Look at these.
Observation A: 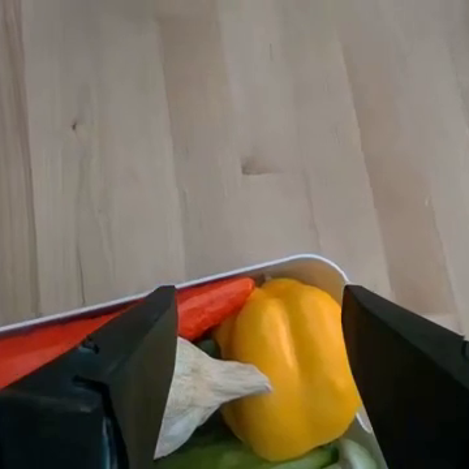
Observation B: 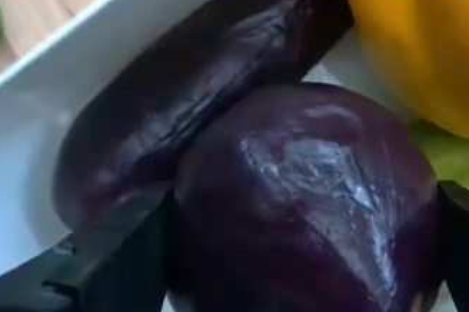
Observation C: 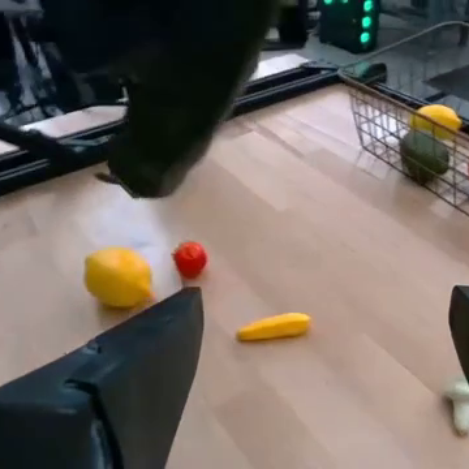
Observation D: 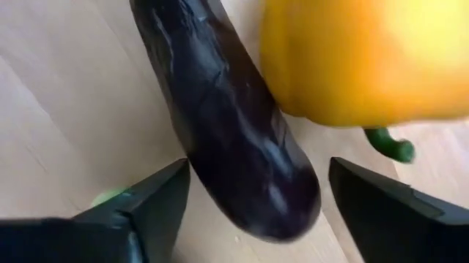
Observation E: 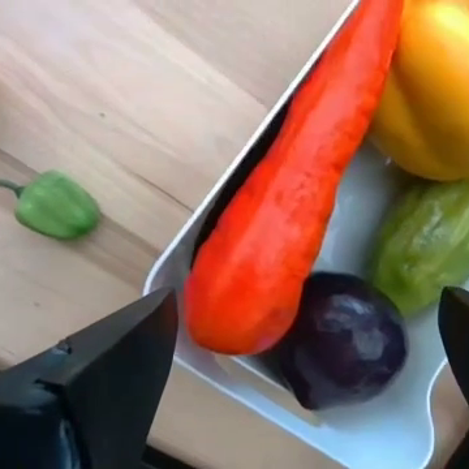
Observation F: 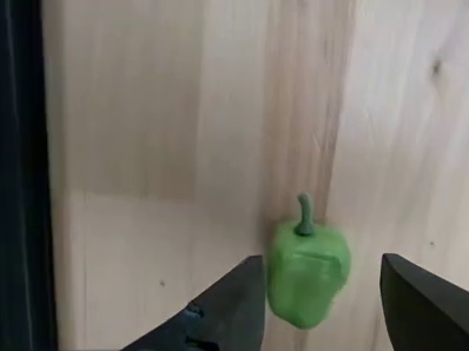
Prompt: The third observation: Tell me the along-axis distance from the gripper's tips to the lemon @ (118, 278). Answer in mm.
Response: Looking down the gripper's axis, the fingertips are behind the lemon @ (118, 278) by 251 mm.

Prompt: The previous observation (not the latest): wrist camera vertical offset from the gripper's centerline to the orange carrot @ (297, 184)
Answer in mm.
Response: Aligning the fingers with the orange carrot @ (297, 184), as seen in the wrist camera, takes a vertical move of 24 mm up.

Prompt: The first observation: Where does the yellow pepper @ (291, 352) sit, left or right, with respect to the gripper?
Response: Compared with the jaws, the yellow pepper @ (291, 352) is off to the right.

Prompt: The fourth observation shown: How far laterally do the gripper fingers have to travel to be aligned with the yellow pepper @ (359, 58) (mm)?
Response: Measured sideways from the fingers, the position of the yellow pepper @ (359, 58) is 22 mm right.

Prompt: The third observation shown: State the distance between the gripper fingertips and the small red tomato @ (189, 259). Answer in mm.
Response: The gap between the jaw tips and the small red tomato @ (189, 259) is about 337 mm.

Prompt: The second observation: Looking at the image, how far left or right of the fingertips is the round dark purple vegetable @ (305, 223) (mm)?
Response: In the left-right direction, the round dark purple vegetable @ (305, 223) is displaced from the claw by 4 mm left.

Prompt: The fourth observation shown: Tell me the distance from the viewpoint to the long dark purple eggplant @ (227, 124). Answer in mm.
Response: The z-distance from the camera to the long dark purple eggplant @ (227, 124) is 76 mm.

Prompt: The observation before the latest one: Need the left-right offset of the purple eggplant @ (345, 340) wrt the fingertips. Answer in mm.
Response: The left/right displacement of the purple eggplant @ (345, 340) relative to the tool tip is 17 mm right.

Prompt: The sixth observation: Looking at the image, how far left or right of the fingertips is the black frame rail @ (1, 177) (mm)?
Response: Taken left-right from the claw, the black frame rail @ (1, 177) is located 103 mm left.

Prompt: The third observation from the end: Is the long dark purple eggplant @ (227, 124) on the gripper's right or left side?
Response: Aligning the TCP with the long dark purple eggplant @ (227, 124) requires a shift to the left.

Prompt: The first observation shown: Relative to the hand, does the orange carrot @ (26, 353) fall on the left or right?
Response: Aligning the TCP with the orange carrot @ (26, 353) requires a shift to the left.

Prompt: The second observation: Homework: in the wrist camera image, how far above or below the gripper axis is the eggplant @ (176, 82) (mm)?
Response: Looking through the wrist camera, the vertical separation between the gripper's forward line and the eggplant @ (176, 82) is 20 mm up.

